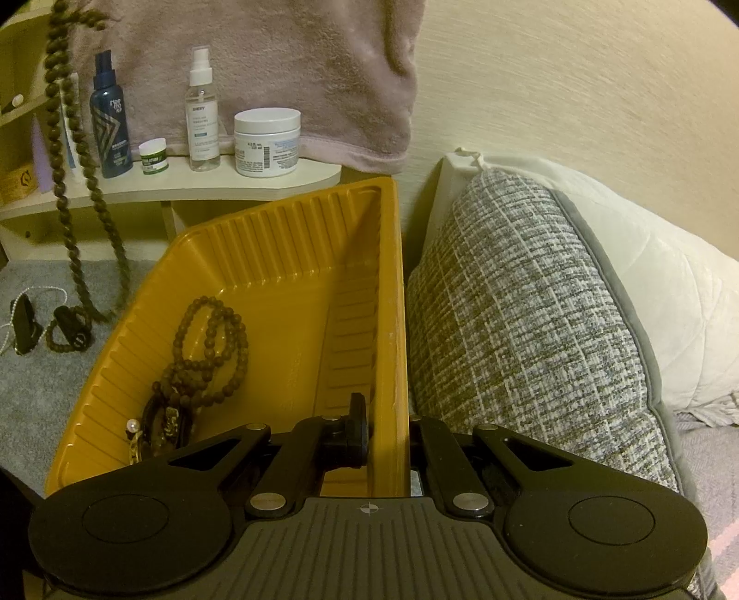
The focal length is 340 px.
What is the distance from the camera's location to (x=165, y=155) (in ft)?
0.93

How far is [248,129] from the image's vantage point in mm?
252

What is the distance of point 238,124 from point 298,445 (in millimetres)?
285

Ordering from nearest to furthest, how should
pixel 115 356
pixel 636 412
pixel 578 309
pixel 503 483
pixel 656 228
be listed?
pixel 503 483 < pixel 636 412 < pixel 578 309 < pixel 115 356 < pixel 656 228

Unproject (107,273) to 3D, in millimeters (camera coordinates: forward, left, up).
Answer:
(304, 289, 51)

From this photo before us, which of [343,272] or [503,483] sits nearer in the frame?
[503,483]

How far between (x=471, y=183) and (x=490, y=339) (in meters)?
0.14

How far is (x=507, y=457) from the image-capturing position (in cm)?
6.8

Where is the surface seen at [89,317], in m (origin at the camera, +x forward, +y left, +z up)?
(0.257, 0.268, 0.002)

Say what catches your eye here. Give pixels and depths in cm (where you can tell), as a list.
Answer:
- yellow bin (296, 259): 28.9 cm
- grey bedding (28, 383)
- dark bead necklace (63, 153)
- shelf (259, 183): 27.5 cm
- grey pillow (531, 323): 17.7 cm
- white pearl strand (44, 288)

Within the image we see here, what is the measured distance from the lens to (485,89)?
0.30 m

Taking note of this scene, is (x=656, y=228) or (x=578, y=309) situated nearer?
(x=578, y=309)

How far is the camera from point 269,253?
28.7 cm

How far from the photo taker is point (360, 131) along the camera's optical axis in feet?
1.00

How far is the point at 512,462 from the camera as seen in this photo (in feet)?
0.21

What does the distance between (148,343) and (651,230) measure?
484mm

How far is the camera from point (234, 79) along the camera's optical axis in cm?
25.8

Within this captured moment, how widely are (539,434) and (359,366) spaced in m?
0.11
